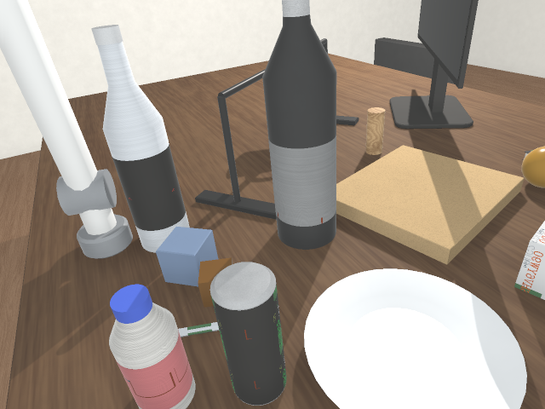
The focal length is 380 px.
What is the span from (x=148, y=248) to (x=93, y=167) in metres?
0.138

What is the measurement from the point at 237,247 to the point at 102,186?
203 mm

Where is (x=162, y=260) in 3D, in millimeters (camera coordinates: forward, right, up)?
(484, -140, -71)

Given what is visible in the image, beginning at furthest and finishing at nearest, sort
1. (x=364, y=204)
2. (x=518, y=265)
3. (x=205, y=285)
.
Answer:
1. (x=364, y=204)
2. (x=518, y=265)
3. (x=205, y=285)

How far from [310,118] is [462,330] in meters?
0.279

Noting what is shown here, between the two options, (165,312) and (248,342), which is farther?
(165,312)

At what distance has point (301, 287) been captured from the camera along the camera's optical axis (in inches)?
18.77

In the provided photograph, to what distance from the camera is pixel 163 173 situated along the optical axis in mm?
509

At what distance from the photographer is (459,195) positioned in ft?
1.889

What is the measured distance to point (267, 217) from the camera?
61.5 centimetres

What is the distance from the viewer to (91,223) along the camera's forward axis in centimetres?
54.3

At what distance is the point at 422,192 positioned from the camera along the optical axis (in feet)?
1.945

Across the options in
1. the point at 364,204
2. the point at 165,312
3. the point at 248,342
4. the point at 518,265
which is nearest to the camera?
the point at 248,342

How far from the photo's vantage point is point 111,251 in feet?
1.826

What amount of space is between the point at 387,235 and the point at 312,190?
0.140 metres

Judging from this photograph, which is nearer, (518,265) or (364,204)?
(518,265)

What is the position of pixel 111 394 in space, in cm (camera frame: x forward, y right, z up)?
(37.5, -15.8, -18.8)

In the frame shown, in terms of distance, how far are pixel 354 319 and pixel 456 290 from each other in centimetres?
11.7

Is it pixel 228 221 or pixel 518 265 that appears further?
pixel 228 221

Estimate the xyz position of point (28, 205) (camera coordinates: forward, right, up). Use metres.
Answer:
(2.192, -1.406, -0.007)

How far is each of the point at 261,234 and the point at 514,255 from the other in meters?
0.343

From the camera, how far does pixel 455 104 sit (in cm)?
95.9

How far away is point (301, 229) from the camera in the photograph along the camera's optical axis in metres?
0.521
